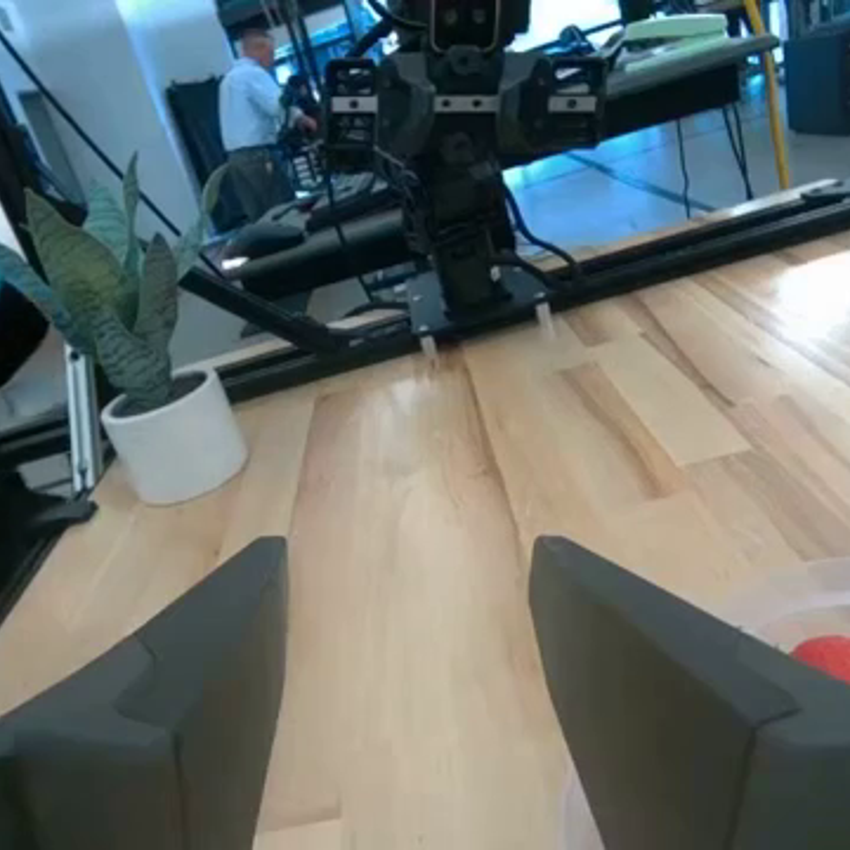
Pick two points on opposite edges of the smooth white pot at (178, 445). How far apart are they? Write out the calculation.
Actual size ~ 9.0 cm
Edge pixels: (122, 463), (232, 414)
Apparent size = sqrt((232 - 122)**2 + (463 - 414)**2) = 120 px
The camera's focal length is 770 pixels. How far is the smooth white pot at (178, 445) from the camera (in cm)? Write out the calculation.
Depth = focal length * actual size / apparent size = 770 * 9.0 / 120 = 57.8 cm
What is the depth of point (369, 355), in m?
0.717
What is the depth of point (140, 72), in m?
5.179
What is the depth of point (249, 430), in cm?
66.8
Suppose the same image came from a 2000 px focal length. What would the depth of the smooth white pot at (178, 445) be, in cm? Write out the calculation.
Depth = focal length * actual size / apparent size = 2000 * 9.0 / 120 = 150.0 cm
